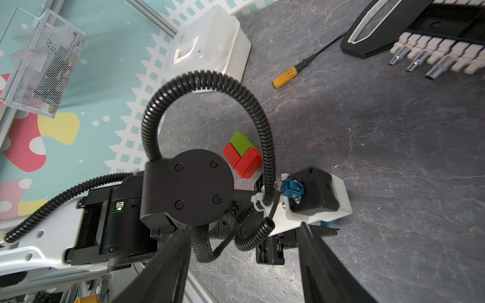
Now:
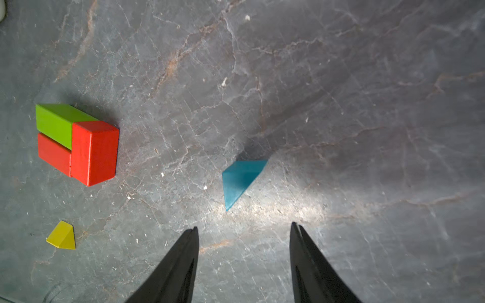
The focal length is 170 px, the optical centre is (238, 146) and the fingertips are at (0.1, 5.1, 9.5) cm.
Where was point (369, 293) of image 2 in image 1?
out of view
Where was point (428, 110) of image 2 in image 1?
[461, 241]
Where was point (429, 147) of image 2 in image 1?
[457, 263]
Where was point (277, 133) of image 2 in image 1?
[357, 206]
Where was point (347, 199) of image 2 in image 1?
[391, 267]
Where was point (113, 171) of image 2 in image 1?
[250, 176]
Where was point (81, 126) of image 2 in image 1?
[253, 150]
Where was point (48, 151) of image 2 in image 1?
[229, 152]
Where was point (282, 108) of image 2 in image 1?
[365, 195]
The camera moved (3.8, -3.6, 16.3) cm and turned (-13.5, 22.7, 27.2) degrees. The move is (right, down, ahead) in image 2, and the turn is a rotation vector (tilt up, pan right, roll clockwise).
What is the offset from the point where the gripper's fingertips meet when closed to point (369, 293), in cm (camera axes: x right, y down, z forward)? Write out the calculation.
In image 1: out of view, so can't triangulate
Depth: about 13.6 cm
Right of the camera: about 10.5 cm
Down from the camera: about 11.0 cm
From the fingertips = (right, down, depth) - fingertips = (10.5, 11.0, 13.6) - (0.1, 5.1, 9.5) = (10.4, 5.9, 4.1) cm
Between the fingers? no
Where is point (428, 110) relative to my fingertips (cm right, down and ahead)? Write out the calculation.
In image 1: (461, 241)
Lens distortion: small
Corrected for the turn = (461, 241) rotated by (13.5, -22.7, -27.2) degrees = (338, 114)
Disparity in x = 338 - 428 = -90 px
Pixels from centre = 338 - 238 = 100 px
Depth = (focal length * move right - pixels from centre * move ahead) / disparity = (170 * 3.8 - 100 * 16.3) / (-90) = (646 - 1630) / (-90) = -984 / (-90) = 10.9 cm
Right of the camera = (x - centre x) * depth / focal length = (428 - 238) * 10.9 / 170 = 12.2 cm
Down from the camera = (y - centre y) * depth / focal length = (110 - 146) * 10.9 / 170 = -2.3 cm
From the fingertips = (right, down, depth) - fingertips = (12.2, -2.3, 10.9) - (0.1, 5.1, 9.5) = (12.1, -7.4, 1.4) cm
Between the fingers? no
